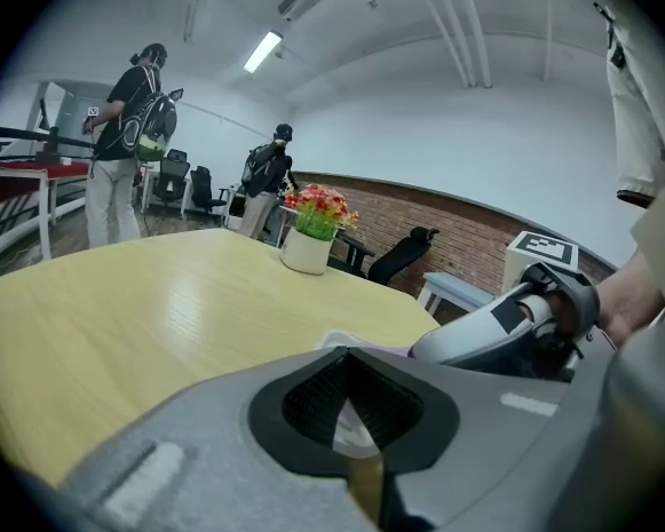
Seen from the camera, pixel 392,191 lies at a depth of 1.80 m.
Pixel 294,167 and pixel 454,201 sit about 2.89 m from each other.
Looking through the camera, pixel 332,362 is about 0.09 m away.
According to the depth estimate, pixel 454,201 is 1.33 m from the camera.
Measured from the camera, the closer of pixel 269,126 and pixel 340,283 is pixel 340,283.
